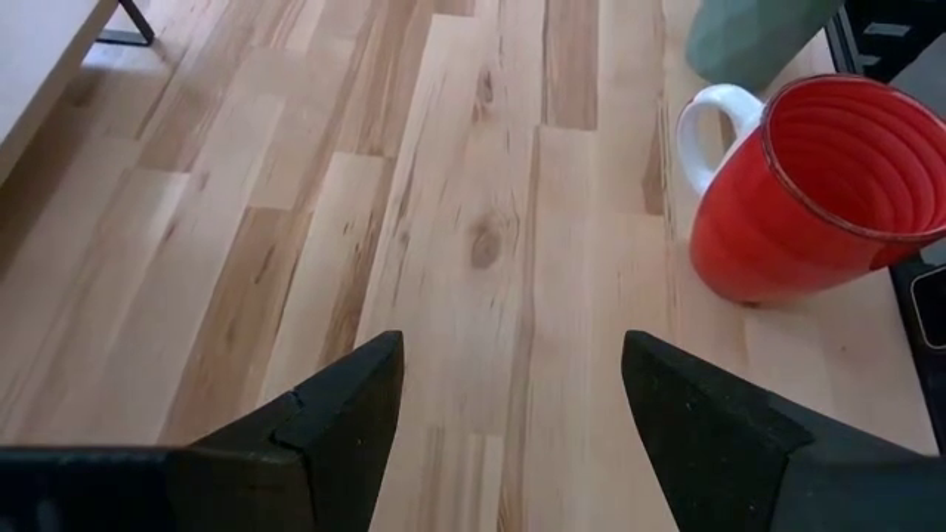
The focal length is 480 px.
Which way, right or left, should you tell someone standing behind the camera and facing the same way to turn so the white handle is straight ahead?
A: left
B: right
B
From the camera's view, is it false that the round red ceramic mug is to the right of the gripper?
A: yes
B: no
B
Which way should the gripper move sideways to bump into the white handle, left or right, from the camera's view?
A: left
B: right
B
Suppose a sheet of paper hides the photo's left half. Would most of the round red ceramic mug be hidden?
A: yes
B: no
B
